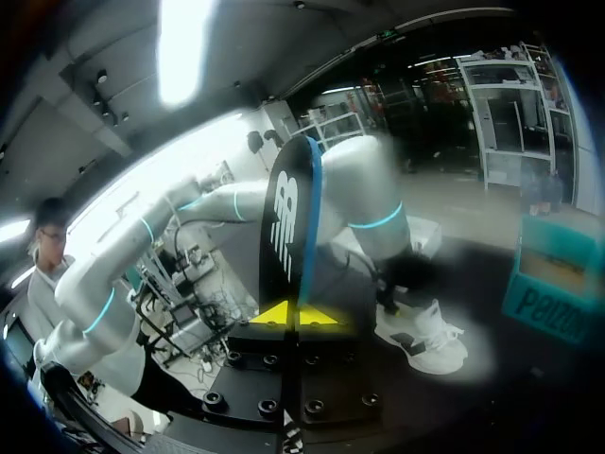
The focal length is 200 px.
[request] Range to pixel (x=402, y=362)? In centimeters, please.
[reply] 36
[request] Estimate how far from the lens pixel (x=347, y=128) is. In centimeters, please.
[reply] 383
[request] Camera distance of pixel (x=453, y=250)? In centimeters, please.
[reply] 58
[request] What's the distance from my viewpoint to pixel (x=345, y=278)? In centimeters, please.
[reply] 74
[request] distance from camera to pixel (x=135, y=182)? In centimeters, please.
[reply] 315
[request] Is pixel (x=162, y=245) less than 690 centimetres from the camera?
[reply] Yes
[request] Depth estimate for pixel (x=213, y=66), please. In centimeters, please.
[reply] 246
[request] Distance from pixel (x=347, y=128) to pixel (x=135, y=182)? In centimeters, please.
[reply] 472
